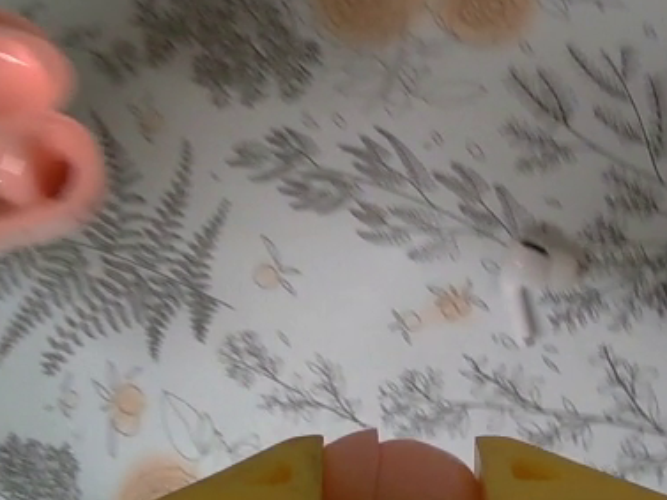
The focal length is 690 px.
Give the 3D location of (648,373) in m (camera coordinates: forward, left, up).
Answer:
(0.195, -0.091, -0.036)

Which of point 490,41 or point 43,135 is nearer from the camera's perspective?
point 43,135

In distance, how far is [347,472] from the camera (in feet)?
0.274

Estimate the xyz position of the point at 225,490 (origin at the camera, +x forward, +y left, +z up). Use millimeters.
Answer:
(79, 12, -27)

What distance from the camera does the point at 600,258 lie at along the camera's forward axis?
20.2cm

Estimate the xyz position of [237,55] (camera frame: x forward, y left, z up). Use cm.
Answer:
(24.8, 3.4, 7.0)

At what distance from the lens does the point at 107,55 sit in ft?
0.874

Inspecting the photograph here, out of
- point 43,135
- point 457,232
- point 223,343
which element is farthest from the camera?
point 223,343

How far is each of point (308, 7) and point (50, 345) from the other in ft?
0.508

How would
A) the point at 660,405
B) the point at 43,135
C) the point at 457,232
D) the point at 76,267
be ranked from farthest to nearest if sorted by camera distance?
the point at 76,267, the point at 457,232, the point at 660,405, the point at 43,135

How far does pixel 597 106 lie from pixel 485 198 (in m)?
0.044

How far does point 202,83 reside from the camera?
0.252m

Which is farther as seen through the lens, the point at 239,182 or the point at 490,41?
the point at 239,182

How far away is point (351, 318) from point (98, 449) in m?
0.105

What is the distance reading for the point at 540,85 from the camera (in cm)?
21.1

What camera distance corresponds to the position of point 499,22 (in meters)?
0.216

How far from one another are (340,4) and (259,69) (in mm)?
37

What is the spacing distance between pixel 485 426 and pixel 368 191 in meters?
0.083

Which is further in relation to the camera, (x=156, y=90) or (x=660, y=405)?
(x=156, y=90)

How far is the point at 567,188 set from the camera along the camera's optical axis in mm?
206

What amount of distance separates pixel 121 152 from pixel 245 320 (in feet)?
0.262

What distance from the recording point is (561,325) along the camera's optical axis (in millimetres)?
204

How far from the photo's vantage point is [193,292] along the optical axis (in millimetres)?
246
